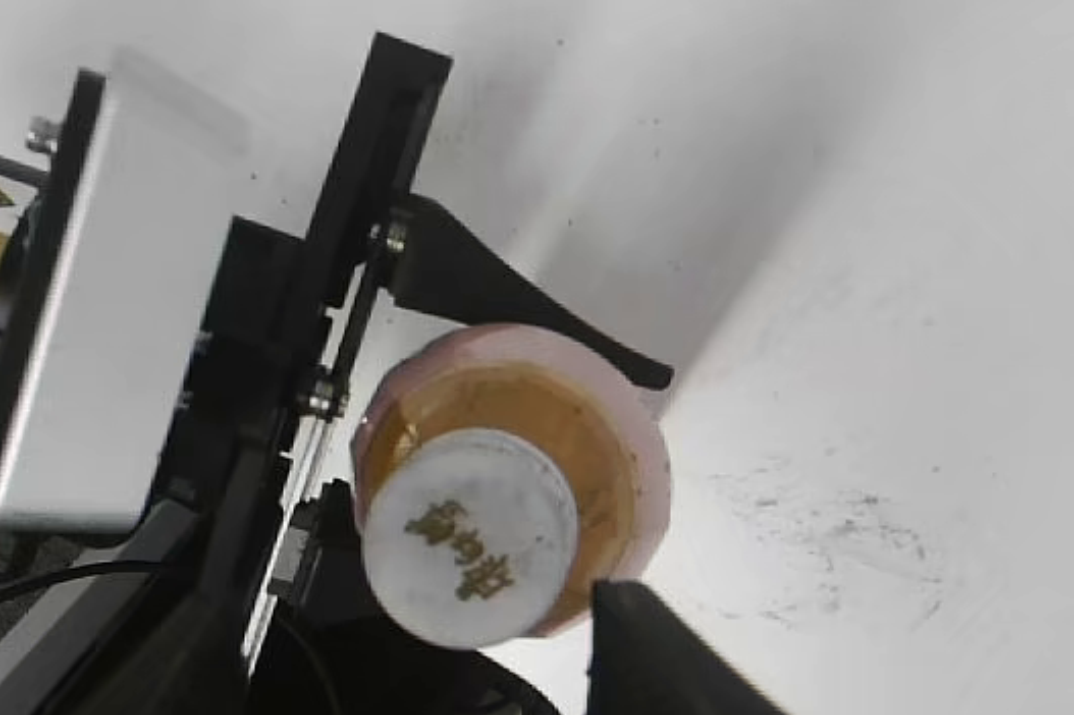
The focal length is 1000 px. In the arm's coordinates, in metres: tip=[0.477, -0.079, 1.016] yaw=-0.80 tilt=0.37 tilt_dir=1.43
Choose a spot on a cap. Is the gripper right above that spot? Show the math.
Cap: pixel (467, 534)
Spot straight below the gripper: (449, 610)
Gap right in the image ≈ 0.003 m
Gap up in the image ≈ 0.011 m
Image right, in the arm's axes = (cos(yaw), sin(yaw)) = (cos(-0.80), sin(-0.80)) = (0.697, -0.717)
Image up, in the arm's axes = (-sin(yaw), cos(yaw)) = (0.717, 0.697)
Move = gap right · image right + gap up · image up = 0.003 · (0.697, -0.717) + 0.011 · (0.717, 0.697) = (0.010, 0.006) m
New position = tip + move = (0.477, -0.079) + (0.010, 0.006) = (0.487, -0.073) m
Distance to move = √(0.010² + 0.006²) = 0.012 m
Lined up (within 0.02 m)? 0.012 < 0.02, so yes
